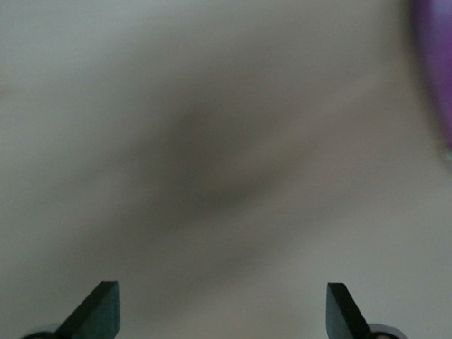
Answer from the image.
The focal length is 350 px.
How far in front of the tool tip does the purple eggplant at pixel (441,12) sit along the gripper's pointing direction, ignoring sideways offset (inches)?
5in
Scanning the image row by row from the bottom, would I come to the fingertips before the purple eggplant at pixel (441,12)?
yes
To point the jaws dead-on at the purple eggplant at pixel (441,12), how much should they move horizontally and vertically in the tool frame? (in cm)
right 17cm, then up 17cm
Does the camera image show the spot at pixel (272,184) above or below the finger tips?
above
